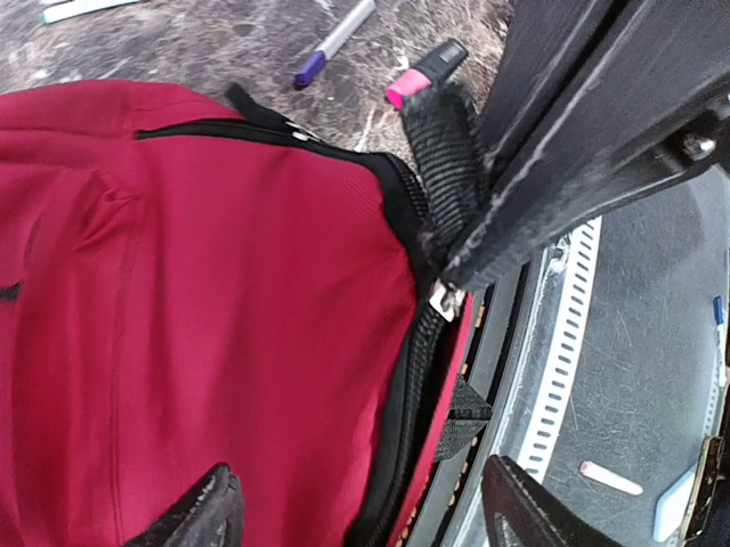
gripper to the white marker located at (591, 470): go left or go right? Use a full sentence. Relative to the end effector, the white marker located at (591, 470) falls on the right.
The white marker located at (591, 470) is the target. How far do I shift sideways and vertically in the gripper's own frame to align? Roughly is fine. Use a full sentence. The alignment correction needed for the white marker located at (591, 470) in the gripper's frame is 22 cm right and 20 cm down.
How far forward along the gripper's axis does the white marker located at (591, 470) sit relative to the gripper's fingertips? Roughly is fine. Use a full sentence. Counting only the direction the gripper points, the white marker located at (591, 470) is ahead of the jaw tips by 13 cm.
